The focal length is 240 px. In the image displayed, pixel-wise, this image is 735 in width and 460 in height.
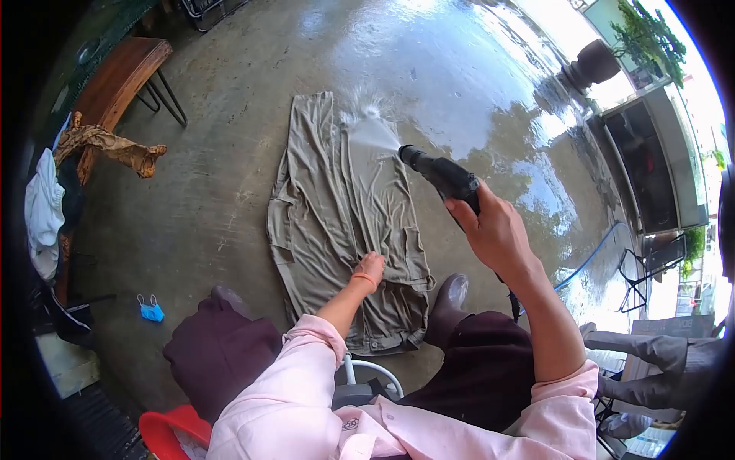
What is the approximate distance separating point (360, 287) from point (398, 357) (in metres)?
0.335

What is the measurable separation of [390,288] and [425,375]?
1.114 ft

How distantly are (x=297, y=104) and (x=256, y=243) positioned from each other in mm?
477

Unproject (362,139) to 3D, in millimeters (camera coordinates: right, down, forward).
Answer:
(-55, -275, 726)

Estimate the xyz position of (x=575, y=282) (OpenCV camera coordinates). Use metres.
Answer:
(1.012, 0.296, 0.878)

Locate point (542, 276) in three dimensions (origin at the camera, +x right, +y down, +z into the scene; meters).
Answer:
(0.187, 0.060, 0.218)

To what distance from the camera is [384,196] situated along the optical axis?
71.4 cm

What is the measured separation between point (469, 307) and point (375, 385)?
1.429 feet

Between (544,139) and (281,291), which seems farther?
(544,139)

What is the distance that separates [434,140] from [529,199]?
48.9cm

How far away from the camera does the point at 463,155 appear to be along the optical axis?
0.808 meters

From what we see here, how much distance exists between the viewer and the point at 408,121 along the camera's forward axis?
0.769 meters

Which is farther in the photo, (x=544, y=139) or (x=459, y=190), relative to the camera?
(x=544, y=139)

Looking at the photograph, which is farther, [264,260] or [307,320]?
[264,260]

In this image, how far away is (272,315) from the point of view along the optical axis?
2.003 feet

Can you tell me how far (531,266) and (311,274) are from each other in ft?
1.848

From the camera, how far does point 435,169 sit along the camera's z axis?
0.869 feet

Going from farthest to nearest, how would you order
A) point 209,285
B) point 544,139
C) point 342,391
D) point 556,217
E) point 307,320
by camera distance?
point 544,139, point 556,217, point 209,285, point 342,391, point 307,320

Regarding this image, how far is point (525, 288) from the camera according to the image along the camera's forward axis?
21.7 centimetres

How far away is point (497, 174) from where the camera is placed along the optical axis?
2.706ft

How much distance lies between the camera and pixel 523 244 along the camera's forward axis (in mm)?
230

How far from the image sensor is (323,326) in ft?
1.094

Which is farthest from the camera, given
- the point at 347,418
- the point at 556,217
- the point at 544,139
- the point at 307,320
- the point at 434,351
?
the point at 544,139
